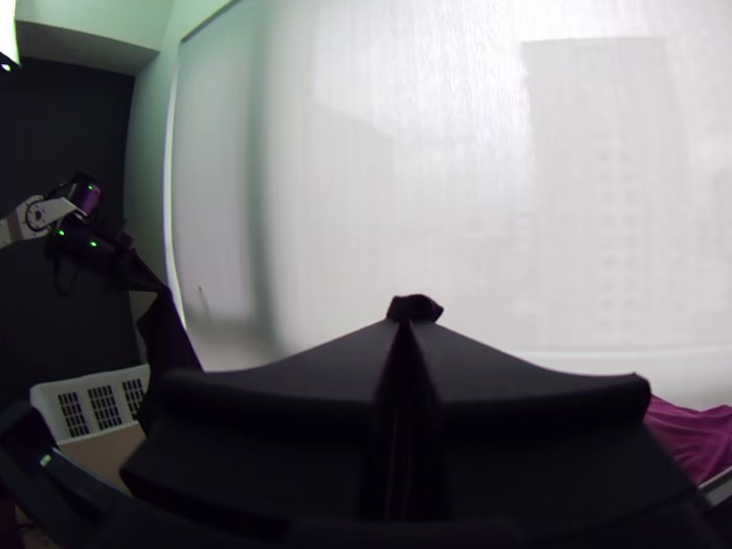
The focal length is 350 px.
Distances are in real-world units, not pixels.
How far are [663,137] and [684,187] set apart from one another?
93 millimetres

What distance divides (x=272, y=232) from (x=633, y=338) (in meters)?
0.84

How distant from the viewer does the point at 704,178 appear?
357 millimetres

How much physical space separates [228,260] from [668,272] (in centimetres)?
107.1

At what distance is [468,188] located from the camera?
23.40 inches

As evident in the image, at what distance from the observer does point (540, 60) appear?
0.47 meters

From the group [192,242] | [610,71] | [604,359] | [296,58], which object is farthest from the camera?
[192,242]

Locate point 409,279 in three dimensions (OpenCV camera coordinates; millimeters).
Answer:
(85, 9, 690)

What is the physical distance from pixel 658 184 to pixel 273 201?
0.84 metres

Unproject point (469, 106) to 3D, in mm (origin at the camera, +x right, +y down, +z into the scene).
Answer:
(183, -304, 561)

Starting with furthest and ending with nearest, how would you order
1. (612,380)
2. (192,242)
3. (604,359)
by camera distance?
1. (192,242)
2. (604,359)
3. (612,380)

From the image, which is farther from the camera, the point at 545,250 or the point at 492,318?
the point at 492,318

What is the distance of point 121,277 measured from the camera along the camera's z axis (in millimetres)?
442

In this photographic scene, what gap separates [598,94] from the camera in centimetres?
43.0

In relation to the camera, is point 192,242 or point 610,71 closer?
point 610,71

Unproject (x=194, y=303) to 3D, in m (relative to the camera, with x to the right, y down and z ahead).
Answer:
(-0.601, 0.114, 1.121)

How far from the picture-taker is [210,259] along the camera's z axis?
103.0cm

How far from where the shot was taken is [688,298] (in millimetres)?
409

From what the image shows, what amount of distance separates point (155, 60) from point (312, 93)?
1.12 metres

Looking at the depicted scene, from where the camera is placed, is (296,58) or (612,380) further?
(296,58)

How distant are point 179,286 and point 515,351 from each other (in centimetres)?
112.2

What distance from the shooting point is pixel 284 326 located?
90.5 centimetres

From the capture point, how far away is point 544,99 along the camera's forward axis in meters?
0.48
